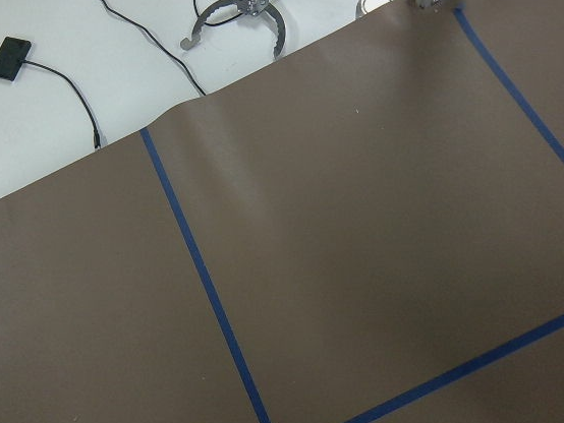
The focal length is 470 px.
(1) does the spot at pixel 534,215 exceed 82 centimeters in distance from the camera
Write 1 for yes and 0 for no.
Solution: 0
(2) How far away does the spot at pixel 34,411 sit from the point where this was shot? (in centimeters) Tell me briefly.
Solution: The estimated depth of the spot at pixel 34,411 from the camera is 50.3 centimeters.
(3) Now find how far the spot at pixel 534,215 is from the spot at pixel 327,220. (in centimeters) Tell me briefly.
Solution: Straight-line distance, the spot at pixel 327,220 to the spot at pixel 534,215: 21.2 centimeters.
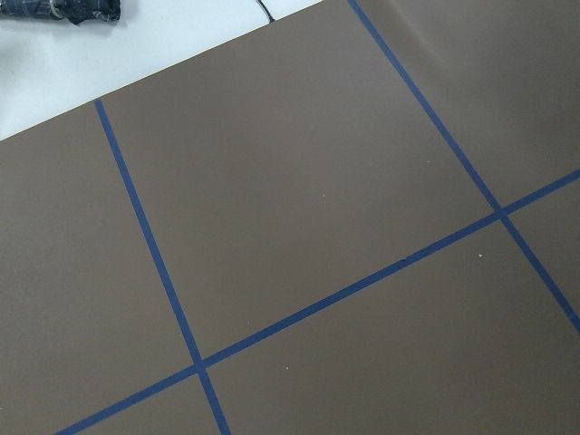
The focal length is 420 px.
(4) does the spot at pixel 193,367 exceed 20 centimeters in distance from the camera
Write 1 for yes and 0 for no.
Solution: 1
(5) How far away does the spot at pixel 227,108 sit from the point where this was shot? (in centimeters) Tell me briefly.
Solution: The estimated depth of the spot at pixel 227,108 from the camera is 59.1 centimeters.
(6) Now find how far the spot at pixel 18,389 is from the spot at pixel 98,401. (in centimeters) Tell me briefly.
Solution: Straight-line distance, the spot at pixel 98,401 to the spot at pixel 18,389: 10.0 centimeters.
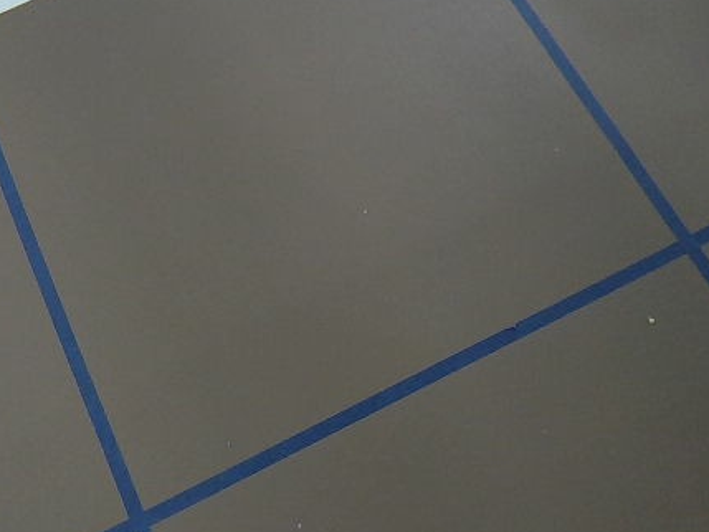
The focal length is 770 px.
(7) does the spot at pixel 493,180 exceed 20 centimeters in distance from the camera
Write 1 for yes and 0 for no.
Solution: 1
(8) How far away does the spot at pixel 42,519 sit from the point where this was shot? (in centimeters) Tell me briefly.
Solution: The estimated depth of the spot at pixel 42,519 from the camera is 48.1 centimeters.
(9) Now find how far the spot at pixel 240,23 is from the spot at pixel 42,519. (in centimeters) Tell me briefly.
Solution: Straight-line distance, the spot at pixel 42,519 to the spot at pixel 240,23: 38.3 centimeters.
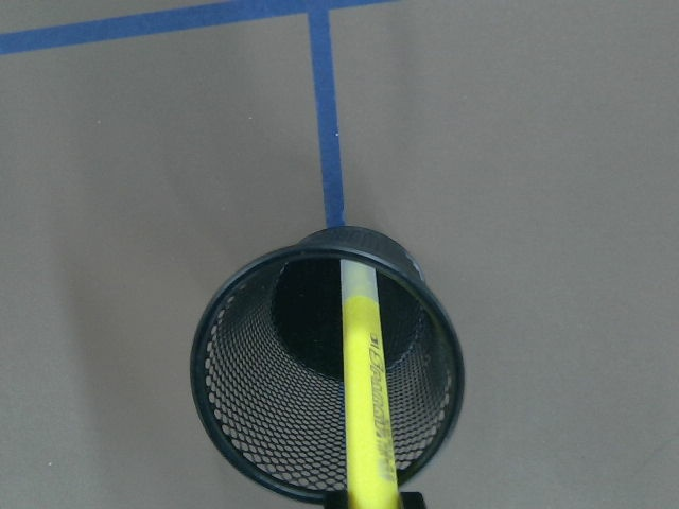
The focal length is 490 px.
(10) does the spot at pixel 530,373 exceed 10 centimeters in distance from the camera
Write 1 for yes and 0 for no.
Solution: 1
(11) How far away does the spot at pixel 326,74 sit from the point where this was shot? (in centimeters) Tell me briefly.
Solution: The estimated depth of the spot at pixel 326,74 from the camera is 24.3 centimeters.
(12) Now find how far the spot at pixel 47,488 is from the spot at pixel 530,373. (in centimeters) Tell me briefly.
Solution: Straight-line distance, the spot at pixel 530,373 to the spot at pixel 47,488: 29.0 centimeters.
